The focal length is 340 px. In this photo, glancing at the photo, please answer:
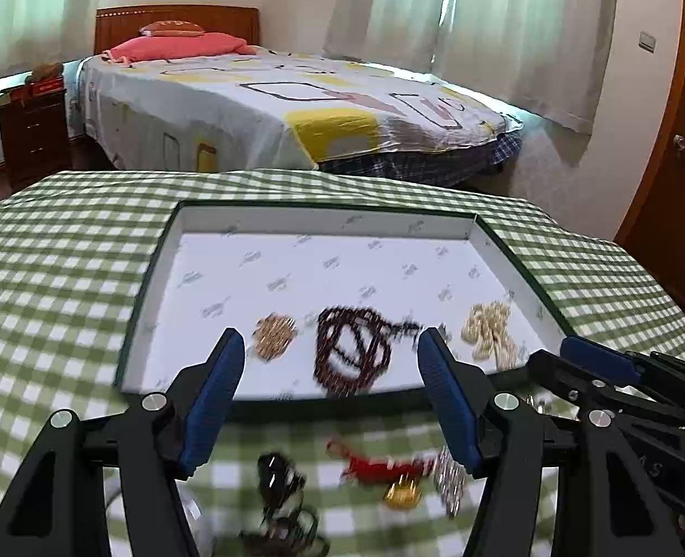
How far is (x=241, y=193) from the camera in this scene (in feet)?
1.31

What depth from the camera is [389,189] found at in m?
0.52

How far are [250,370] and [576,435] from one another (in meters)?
0.19

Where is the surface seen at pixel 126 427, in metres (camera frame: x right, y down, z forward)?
(-0.050, 0.036, 0.062)

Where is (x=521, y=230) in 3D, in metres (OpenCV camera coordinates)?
(0.256, -0.064, 0.435)

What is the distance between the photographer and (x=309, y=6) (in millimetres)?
1868

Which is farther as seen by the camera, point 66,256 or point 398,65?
point 398,65

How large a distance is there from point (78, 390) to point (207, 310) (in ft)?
0.38

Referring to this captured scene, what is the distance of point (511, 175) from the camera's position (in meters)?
1.57

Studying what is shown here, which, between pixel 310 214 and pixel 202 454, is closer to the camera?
pixel 202 454

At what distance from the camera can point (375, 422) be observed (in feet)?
0.65

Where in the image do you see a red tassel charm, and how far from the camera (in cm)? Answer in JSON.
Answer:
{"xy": [382, 474], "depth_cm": 16.3}

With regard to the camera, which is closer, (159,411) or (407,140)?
(159,411)

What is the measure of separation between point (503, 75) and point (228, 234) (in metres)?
1.60

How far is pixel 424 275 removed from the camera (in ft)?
1.06

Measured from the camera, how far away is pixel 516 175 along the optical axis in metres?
1.55

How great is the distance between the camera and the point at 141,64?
3.906ft

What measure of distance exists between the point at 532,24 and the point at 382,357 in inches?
67.44

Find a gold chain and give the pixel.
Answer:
[275, 336]
